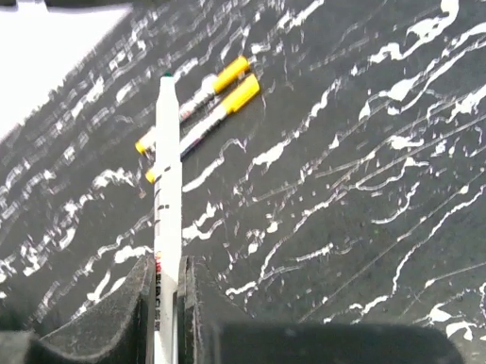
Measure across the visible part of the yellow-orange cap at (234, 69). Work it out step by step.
True size ≈ 4.2 cm
Opposite edges: (213, 88), (246, 60)
Size in pixels = sqrt((246 - 213)^2 + (88 - 60)^2) = 43 px
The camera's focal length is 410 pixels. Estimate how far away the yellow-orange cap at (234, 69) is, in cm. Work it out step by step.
Depth = focal length * true size / size in pixels = 410 * 4.2 / 43 = 40.0 cm
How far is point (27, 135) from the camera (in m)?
0.587
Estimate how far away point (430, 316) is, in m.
0.236
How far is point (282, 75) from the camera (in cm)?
37.9
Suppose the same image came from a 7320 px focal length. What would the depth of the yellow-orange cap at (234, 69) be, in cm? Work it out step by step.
Depth = focal length * true size / size in pixels = 7320 * 4.2 / 43 = 715.0 cm
